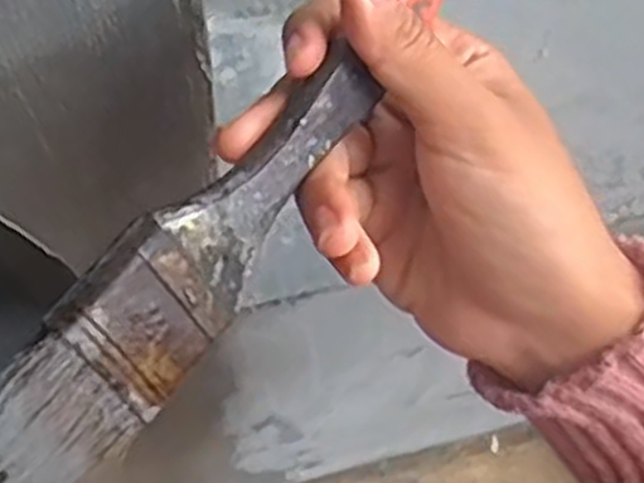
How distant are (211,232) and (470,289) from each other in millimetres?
77

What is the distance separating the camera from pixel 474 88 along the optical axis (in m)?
0.236

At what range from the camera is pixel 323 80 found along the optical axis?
0.232 metres

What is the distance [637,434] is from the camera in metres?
0.275

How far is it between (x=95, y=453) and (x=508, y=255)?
0.363ft

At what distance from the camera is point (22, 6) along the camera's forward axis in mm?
240

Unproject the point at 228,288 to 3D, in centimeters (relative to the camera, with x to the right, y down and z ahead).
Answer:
(-2.2, 1.1, 22.1)

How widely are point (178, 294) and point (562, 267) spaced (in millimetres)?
97

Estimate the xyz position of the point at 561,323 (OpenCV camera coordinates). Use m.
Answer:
(0.060, 0.021, 0.253)

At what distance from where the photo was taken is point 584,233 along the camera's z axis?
0.251 m

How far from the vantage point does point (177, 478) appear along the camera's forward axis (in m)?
1.255

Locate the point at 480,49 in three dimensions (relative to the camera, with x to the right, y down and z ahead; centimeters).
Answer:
(4.2, -5.2, 25.9)

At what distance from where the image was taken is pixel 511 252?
9.47 inches

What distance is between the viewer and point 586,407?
26.6cm

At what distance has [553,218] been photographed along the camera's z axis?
0.242m

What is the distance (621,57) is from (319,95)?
420 mm
